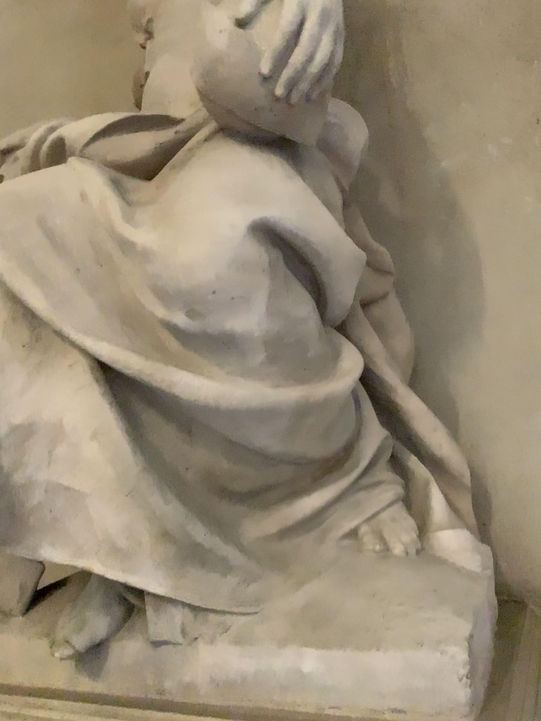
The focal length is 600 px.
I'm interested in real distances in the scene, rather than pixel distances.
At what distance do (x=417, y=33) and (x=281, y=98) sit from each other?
4.08 ft

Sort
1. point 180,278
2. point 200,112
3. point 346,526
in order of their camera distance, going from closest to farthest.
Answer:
point 180,278
point 346,526
point 200,112

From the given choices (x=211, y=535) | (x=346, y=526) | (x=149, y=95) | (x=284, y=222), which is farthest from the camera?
(x=149, y=95)

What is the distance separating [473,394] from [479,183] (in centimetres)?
72

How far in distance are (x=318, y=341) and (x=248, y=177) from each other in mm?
421

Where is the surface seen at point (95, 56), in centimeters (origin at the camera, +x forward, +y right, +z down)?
(290, -84, -145)

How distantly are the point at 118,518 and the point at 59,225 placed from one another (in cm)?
70

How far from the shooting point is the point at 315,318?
1485mm

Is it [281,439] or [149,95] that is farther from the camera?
[149,95]

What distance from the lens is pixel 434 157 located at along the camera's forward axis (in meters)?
2.19

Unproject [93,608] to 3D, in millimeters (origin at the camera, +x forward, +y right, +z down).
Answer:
(1485, -439, 614)

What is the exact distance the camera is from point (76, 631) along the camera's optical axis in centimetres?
145

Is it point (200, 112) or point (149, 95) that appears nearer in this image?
point (200, 112)

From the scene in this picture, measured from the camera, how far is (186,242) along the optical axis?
1233 mm

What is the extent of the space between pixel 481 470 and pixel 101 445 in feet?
4.23

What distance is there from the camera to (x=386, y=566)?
57.4 inches

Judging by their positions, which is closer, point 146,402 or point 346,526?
point 146,402

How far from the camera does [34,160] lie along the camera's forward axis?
183 centimetres

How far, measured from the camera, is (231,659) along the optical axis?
4.40 ft

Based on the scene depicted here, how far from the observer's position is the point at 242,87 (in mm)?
1317

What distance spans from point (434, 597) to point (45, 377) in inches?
38.5

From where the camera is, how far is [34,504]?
134 cm

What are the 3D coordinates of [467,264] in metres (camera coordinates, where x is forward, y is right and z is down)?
(2.09, 0.68, -0.32)
